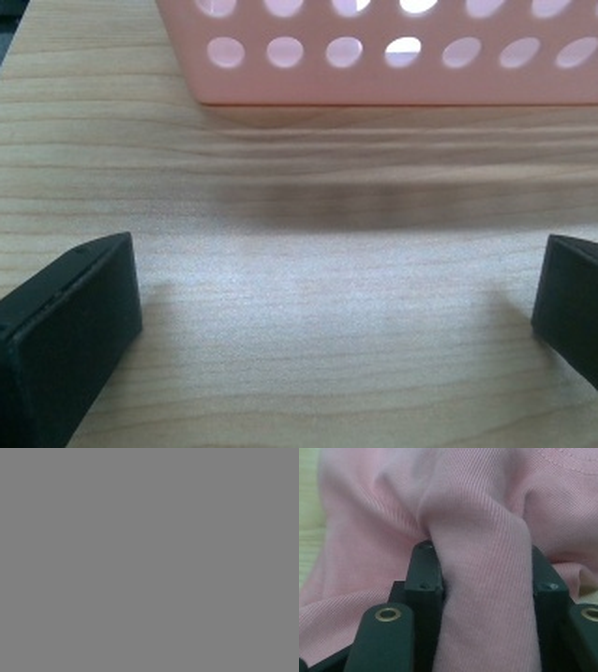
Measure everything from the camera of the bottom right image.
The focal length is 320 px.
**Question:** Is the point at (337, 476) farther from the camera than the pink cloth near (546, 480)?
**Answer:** Yes

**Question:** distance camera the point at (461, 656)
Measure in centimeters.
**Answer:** ~6.9 centimeters

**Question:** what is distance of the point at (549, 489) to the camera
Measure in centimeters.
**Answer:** ~9.4 centimeters

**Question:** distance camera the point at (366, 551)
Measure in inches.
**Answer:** ~4.5 inches

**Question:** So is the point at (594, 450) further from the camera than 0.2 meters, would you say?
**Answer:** No

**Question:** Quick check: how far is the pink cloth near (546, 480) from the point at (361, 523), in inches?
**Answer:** ~2.6 inches

